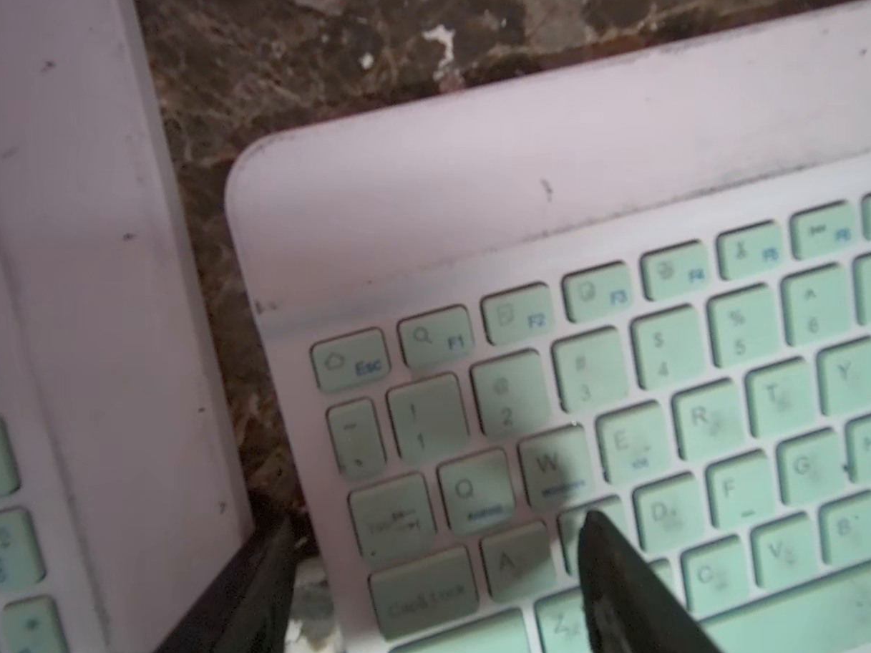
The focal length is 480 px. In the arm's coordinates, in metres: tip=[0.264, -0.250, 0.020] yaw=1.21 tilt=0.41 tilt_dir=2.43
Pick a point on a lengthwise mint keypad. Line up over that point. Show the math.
Lengthwise mint keypad: at (831, 387)
Spot straight below the gripper: (430, 530)
Gap right in the image ≈ 0.087 m
Gap up in the image ≈ 0.024 m
Image right, in the arm's axes = (cos(yaw), sin(yaw)) = (cos(1.21), sin(1.21)) = (0.353, 0.936)
Image up, in the arm's axes = (-sin(yaw), cos(yaw)) = (-0.936, 0.353)
Move = gap right · image right + gap up · image up = 0.087 · (0.353, 0.936) + 0.024 · (-0.936, 0.353) = (0.008, 0.090) m
Target = tip + move = (0.264, -0.250) + (0.008, 0.090) = (0.272, -0.160) m
Distance to move = √(0.008² + 0.090²) = 0.090 m
Lined up to begin with (within 0.02 m)? 0.090 ≥ 0.02, so no
